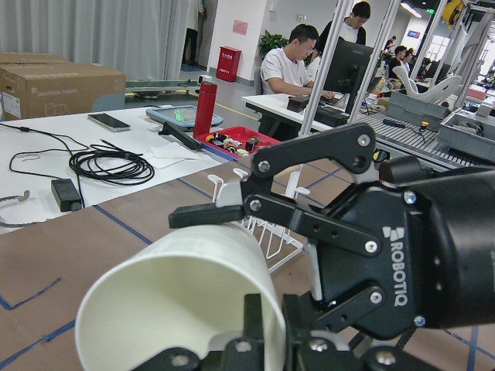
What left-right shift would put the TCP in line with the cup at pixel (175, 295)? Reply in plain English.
Probably 5.5 centimetres left.
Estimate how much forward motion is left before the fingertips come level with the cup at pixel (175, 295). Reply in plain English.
Something like 4.5 centimetres.
